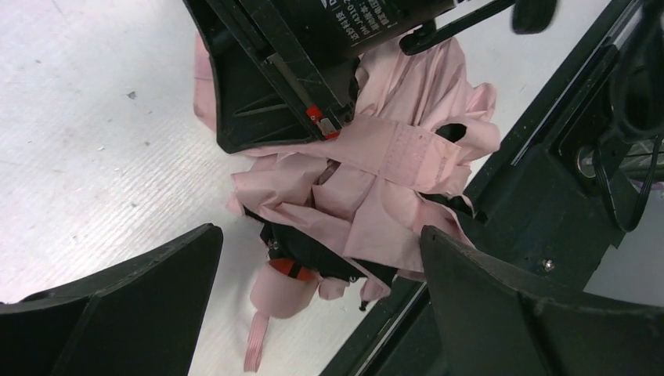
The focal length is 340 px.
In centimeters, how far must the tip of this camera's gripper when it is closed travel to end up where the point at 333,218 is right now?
1.6

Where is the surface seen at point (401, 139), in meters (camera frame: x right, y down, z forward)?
(0.035, -0.026, 0.167)

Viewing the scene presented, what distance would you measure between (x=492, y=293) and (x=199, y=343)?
0.20 m

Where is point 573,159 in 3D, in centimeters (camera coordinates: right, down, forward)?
(22.9, -3.1, 31.5)

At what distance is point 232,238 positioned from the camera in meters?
0.23

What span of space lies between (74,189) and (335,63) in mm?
174

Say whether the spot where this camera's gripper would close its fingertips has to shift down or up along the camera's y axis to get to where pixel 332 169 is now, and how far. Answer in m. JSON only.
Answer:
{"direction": "up", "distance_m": 0.029}

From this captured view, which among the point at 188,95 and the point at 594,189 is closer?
the point at 188,95

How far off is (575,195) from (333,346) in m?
0.27

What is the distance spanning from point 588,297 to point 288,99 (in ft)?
0.42

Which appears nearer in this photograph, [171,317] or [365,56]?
[171,317]

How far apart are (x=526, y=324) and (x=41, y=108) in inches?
10.18

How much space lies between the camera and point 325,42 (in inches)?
5.42

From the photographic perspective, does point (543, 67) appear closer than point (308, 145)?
No

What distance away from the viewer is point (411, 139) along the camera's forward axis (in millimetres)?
168

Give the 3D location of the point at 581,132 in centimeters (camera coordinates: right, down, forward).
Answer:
(23.9, -5.7, 31.8)

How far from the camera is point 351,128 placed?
0.558ft

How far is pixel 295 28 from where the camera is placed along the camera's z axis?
0.13 metres

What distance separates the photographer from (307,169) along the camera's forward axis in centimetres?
16.9

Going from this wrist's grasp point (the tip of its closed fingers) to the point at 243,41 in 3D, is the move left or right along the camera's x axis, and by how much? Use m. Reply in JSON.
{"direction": "left", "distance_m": 0.031}

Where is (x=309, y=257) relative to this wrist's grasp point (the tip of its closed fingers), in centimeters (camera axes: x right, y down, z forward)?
(-0.6, 1.7, 2.9)

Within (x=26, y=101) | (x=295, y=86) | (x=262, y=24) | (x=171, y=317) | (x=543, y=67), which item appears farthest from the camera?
(x=543, y=67)

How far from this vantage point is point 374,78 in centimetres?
17.4

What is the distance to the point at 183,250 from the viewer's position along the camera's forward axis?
0.371 ft

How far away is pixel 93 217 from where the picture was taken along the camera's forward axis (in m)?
0.20

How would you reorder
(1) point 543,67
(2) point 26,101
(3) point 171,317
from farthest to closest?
1. (1) point 543,67
2. (2) point 26,101
3. (3) point 171,317

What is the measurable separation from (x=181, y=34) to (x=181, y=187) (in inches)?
3.95
